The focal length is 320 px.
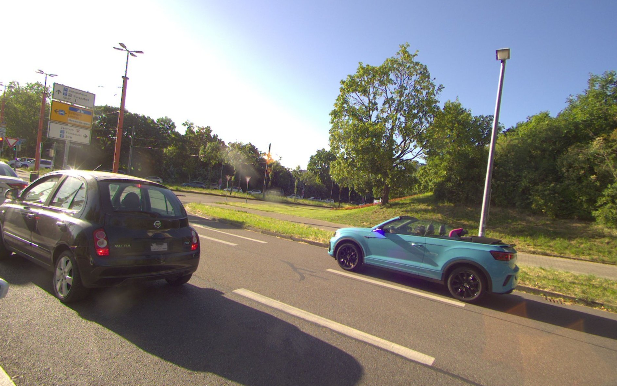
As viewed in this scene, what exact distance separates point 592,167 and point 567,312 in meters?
14.8

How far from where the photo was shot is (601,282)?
8.49 m

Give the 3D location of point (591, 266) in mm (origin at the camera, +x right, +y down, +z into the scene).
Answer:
(10204, 2570, 11447)

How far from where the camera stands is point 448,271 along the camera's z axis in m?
6.38

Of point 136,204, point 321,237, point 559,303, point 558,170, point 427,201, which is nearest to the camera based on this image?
point 136,204

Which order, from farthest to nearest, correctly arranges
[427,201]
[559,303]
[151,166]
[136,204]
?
[151,166]
[427,201]
[559,303]
[136,204]

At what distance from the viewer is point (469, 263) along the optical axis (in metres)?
6.20

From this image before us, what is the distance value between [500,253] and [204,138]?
79801 mm

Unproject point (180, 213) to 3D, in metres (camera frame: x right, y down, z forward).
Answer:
(-1.86, 0.29, 4.66)

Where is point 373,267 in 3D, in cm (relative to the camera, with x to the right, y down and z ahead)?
(151, 165, 734)

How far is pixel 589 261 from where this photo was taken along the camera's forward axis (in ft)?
41.2

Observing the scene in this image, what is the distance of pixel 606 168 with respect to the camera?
51.9ft

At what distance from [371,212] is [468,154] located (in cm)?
749

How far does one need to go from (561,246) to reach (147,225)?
654 inches

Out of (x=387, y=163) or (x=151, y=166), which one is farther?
(x=151, y=166)

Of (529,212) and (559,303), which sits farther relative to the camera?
(529,212)

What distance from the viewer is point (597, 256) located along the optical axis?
12.9m

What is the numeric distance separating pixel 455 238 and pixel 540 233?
1107 cm

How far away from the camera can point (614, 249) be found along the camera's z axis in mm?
13423

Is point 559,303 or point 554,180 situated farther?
point 554,180

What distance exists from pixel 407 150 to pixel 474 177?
5.36 meters

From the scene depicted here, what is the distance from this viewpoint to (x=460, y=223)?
18.1m

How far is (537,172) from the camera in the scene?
1843cm
